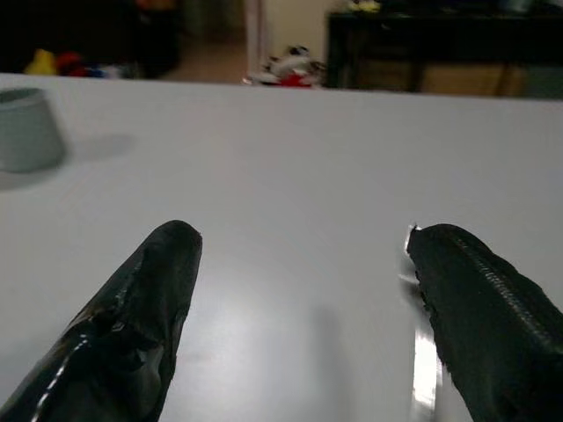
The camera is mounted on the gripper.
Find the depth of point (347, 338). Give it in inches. Approximately 8.8 in.
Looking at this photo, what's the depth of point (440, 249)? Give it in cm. Approximately 8.7 cm.
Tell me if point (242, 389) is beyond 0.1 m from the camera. Yes.
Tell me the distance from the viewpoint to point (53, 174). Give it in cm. Approximately 40.3 cm.
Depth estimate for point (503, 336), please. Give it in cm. Approximately 6.4 cm.
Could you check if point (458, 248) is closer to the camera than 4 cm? No.
